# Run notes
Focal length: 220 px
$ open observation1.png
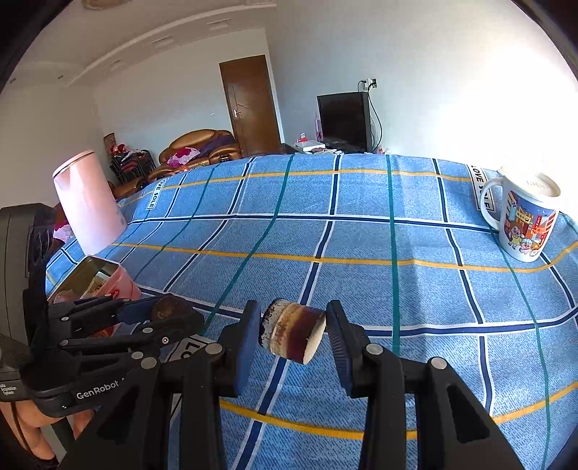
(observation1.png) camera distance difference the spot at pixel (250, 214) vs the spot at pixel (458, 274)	14.5 centimetres
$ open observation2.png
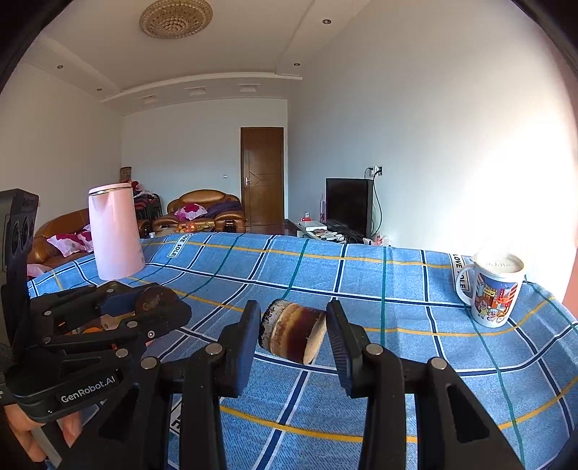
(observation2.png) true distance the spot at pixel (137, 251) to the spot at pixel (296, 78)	383.8 centimetres
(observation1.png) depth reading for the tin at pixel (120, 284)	19.2 centimetres
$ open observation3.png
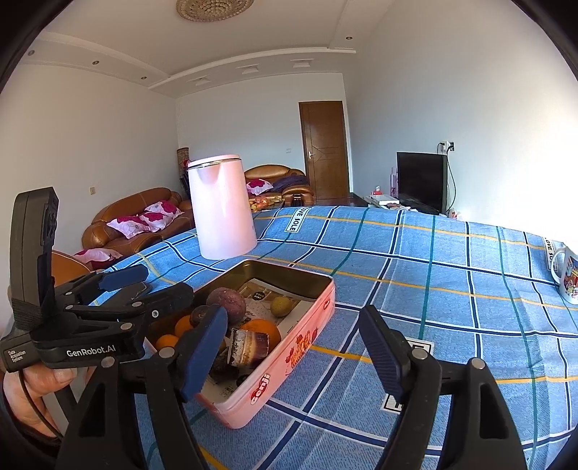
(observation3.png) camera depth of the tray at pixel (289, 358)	18.9 centimetres
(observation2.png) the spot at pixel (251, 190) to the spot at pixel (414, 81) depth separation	336.8 centimetres
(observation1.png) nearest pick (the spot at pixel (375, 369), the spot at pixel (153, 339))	the spot at pixel (375, 369)
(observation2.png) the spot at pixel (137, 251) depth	44.3 centimetres
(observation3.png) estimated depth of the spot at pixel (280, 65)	297.1 centimetres
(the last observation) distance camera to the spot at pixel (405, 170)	179.1 centimetres
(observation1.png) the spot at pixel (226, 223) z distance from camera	31.9 centimetres
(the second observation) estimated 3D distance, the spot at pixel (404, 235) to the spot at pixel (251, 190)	349.9 centimetres
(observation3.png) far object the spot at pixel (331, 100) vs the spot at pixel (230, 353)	the spot at pixel (331, 100)
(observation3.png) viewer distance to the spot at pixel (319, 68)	315.7 centimetres
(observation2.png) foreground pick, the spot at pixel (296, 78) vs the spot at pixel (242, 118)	the spot at pixel (296, 78)
